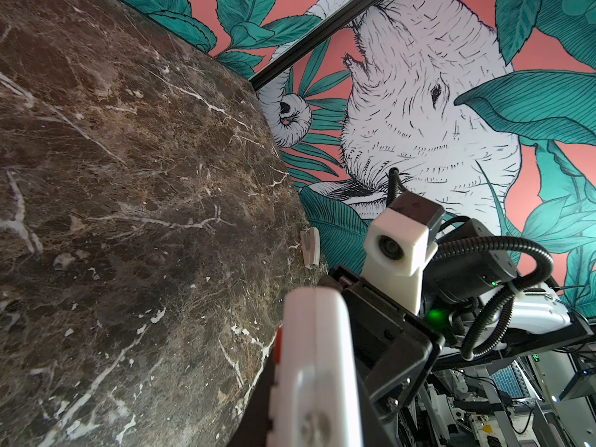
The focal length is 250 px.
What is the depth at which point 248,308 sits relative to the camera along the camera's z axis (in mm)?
422

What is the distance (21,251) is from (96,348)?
0.320 ft

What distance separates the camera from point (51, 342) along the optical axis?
213 millimetres

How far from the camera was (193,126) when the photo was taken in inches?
18.37

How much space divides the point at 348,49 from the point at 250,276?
0.693 metres

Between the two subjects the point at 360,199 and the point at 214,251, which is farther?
the point at 360,199

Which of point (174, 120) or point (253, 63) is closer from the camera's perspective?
point (174, 120)

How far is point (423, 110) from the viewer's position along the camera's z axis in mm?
695

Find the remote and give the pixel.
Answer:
(318, 367)

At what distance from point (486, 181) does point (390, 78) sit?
38.4 centimetres

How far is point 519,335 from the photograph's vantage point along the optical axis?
1.220 feet

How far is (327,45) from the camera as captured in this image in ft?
2.503

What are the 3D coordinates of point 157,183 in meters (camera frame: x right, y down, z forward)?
(-0.193, -0.052, 0.354)

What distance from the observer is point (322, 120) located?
0.805m

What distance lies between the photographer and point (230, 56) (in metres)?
0.706

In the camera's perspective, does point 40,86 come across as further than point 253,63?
No

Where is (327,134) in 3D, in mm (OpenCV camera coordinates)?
(96, -272, 806)

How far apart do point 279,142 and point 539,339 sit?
2.576 feet
